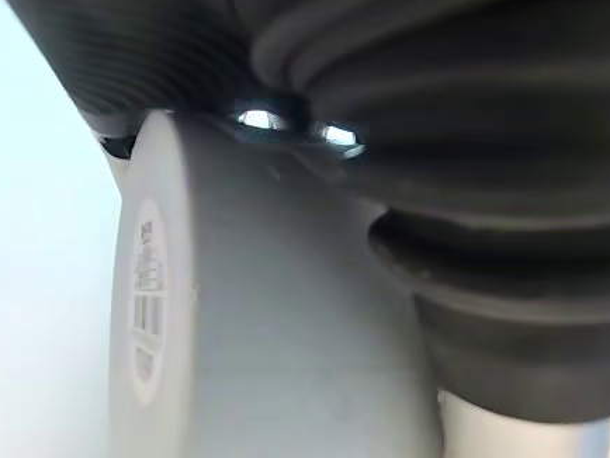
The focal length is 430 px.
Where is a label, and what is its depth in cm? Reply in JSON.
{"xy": [149, 318], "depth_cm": 7.9}
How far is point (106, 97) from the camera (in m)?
0.09
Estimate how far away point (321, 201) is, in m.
0.08
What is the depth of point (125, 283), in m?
0.10
